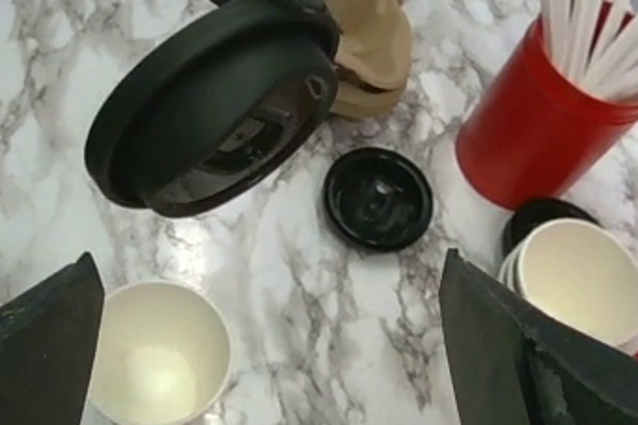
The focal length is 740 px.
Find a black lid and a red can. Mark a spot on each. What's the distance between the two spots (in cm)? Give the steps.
Black lid: pixel (377, 192), depth ≈ 59.9 cm
Red can: pixel (536, 131), depth ≈ 55.1 cm
Offset in the image plane ≈ 12.4 cm
Depth offset = 59.9 - 55.1 = 4.8 cm
Total distance = √(offset in the image plane² + depth offset²) = √(12.4² + 4.8²) = 13.3 cm
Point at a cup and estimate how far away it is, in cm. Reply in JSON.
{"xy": [573, 271], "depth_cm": 47.6}
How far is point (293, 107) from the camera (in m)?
0.229
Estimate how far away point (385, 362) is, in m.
0.536
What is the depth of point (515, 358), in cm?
10.1
